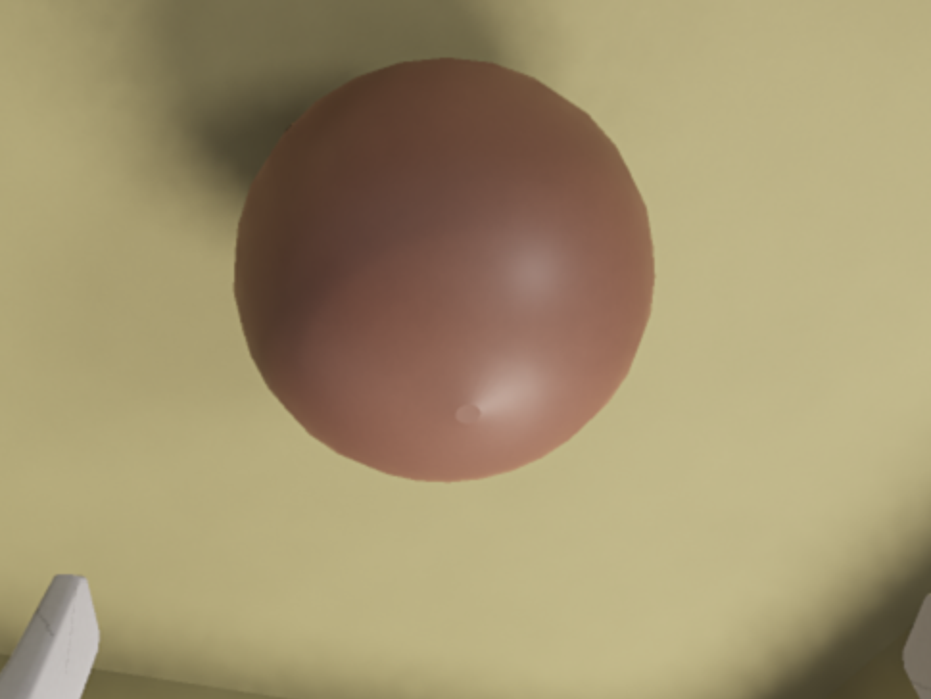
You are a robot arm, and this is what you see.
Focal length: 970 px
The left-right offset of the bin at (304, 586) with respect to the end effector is 4cm left.
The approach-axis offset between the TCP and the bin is 7cm.
